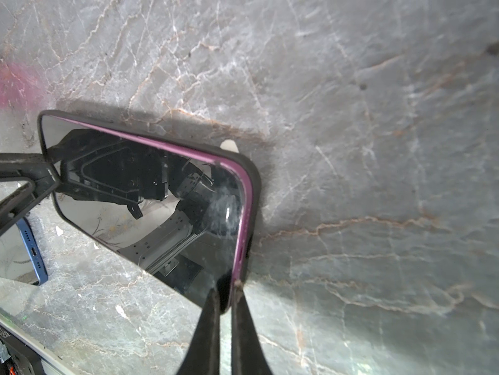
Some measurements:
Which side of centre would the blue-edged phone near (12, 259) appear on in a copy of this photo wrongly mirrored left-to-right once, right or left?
right
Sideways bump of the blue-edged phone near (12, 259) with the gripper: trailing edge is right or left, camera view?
right
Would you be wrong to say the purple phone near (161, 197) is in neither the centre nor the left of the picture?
yes
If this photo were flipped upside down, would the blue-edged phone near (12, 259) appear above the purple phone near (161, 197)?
yes
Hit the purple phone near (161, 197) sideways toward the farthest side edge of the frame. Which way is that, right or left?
right
